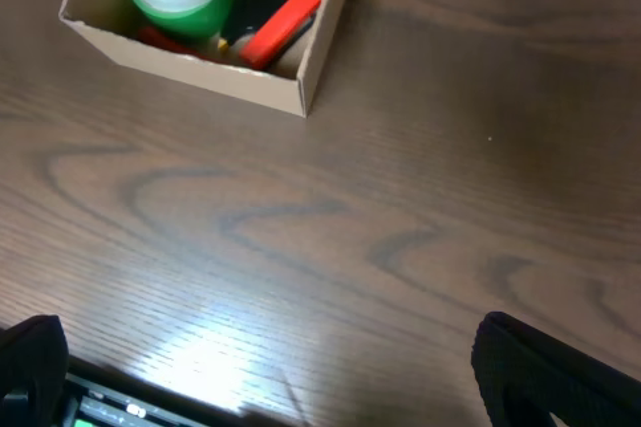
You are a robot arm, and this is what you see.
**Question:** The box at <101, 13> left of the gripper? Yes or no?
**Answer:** Yes.

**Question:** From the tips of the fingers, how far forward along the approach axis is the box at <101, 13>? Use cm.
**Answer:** ~31.7 cm.

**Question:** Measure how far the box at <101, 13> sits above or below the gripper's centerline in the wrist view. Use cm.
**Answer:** Up: 5.6 cm.

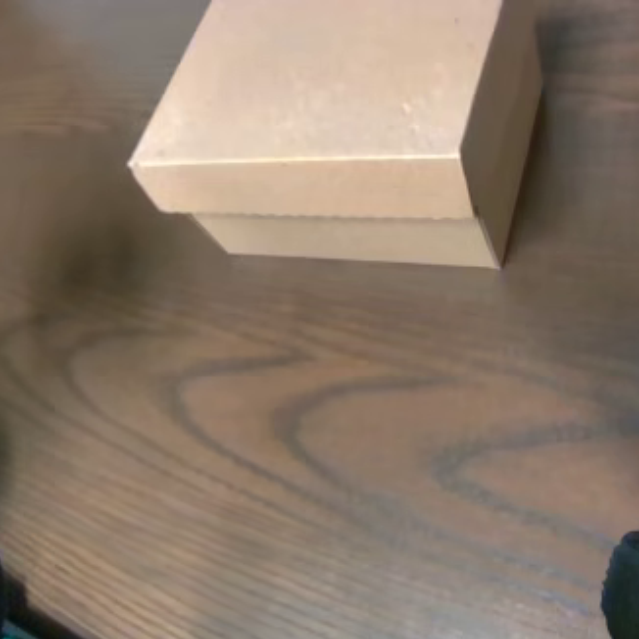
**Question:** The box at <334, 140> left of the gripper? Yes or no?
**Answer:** No.

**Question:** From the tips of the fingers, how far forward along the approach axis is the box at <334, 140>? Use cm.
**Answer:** ~24.5 cm.

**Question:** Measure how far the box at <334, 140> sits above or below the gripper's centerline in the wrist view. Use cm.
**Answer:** Up: 3.7 cm.

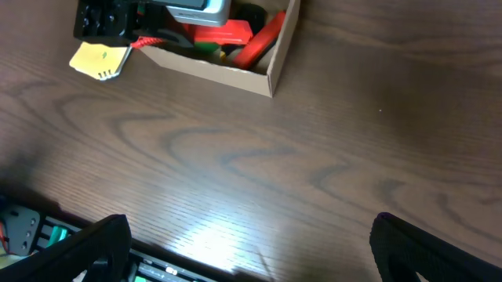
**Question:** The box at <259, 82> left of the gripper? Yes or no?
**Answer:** No.

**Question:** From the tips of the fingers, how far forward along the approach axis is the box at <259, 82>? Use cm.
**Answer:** ~25.5 cm.

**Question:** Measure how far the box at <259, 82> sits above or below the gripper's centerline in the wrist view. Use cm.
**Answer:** Up: 0.3 cm.

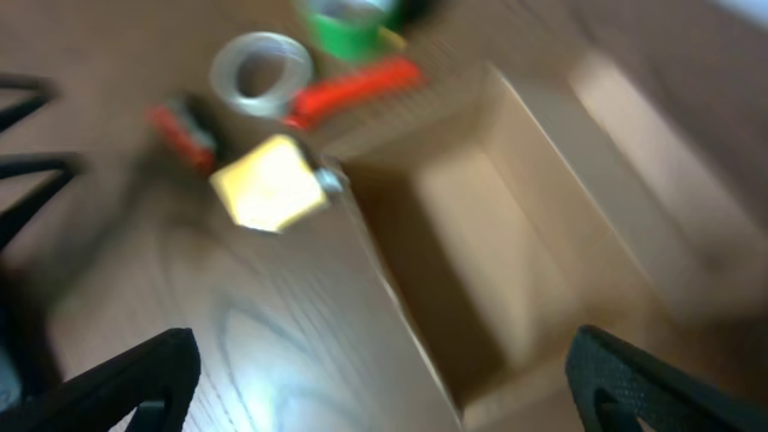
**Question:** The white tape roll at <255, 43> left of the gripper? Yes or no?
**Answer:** Yes.

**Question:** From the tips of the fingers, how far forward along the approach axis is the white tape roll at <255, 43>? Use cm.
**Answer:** ~39.2 cm.

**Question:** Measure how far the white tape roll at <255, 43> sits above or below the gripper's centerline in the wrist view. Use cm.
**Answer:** Up: 6.5 cm.

